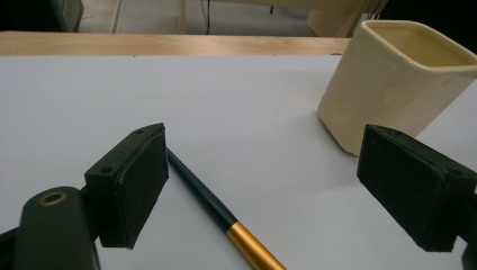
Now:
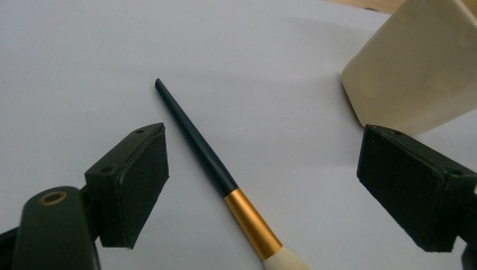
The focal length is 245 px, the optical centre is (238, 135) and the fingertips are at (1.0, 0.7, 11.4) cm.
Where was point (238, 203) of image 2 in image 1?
[240, 235]
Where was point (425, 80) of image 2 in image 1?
[381, 101]
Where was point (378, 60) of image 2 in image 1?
[341, 92]
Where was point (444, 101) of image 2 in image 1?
[403, 115]
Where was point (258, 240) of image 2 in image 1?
[262, 267]
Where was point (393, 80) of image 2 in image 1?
[357, 106]
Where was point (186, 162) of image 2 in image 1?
[189, 206]
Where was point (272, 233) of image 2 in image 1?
[276, 259]
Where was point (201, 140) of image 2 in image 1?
[200, 184]
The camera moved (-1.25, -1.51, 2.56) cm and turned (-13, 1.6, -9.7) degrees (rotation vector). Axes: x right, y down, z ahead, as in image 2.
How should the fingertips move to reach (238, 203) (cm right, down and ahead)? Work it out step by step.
Match in image 1: (240, 235)
Lens distortion: small
Corrected for the turn = (240, 235) rotated by (13, -1.6, 9.7) degrees = (222, 173)
Shift in y = 173 − 203 = -30 px
Pixels from centre = 173 − 135 = 38 px
Depth = (focal length × move down − pixels from centre × move ahead) / shift = (245 × (-1.51) − 38 × 2.56) / (-30) = (-369.95 − 97.28) / (-30) = -467.23 / (-30) = 15.6 cm
Right of the camera = (x − centre x) × depth / focal length = (238 − 238) × 15.6 / 245 = 0.0 cm
Down from the camera = (y − centre y) × depth / focal length = (203 − 135) × 15.6 / 245 = 4.3 cm
Offset = (right, down, depth) − fingertips = (0.0, 4.3, 15.6) − (1.0, 0.7, 11.4) = (-1.0, 3.6, 4.2) cm
Between the fingers? no
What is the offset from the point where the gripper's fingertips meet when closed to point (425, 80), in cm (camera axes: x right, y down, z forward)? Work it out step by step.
Match in image 1: (381, 101)
Lens distortion: small
Corrected for the turn = (381, 101) rotated by (13, -1.6, 9.7) degrees = (387, 68)
Shift in x = 387 − 425 = -38 px
Pixels from centre = 387 − 238 = 149 px
Depth = (focal length × move right − pixels from centre × move ahead) / shift = (245 × (-1.25) − 149 × 2.56) / (-38) = (-306.25 − 381.44) / (-38) = -687.69 / (-38) = 18.1 cm
Right of the camera ≈ 14.0 cm
Down from the camera ≈ -4.1 cm
Offset = (right, down, depth) − fingertips = (14.0, -4.1, 18.1) − (1.0, 0.7, 11.4) = (13.0, -4.8, 6.7) cm
Between the fingers? no
